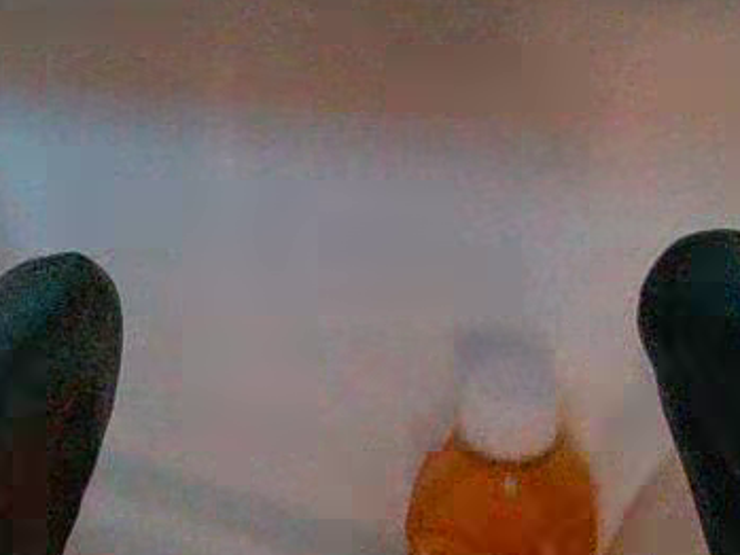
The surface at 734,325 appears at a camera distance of 8.4 centimetres.
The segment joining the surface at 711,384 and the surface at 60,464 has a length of 6.5 centimetres.
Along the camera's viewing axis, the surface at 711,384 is 8.7 centimetres out.
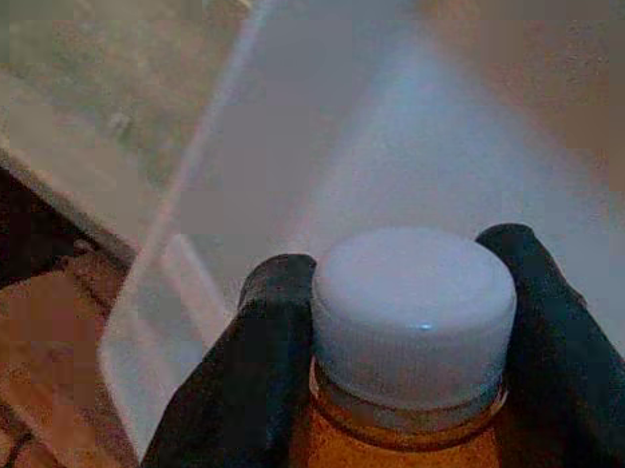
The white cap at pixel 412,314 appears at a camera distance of 6.5 centimetres.
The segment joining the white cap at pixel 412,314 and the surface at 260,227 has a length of 25.0 centimetres.
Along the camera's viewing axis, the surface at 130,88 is 56.1 centimetres out.
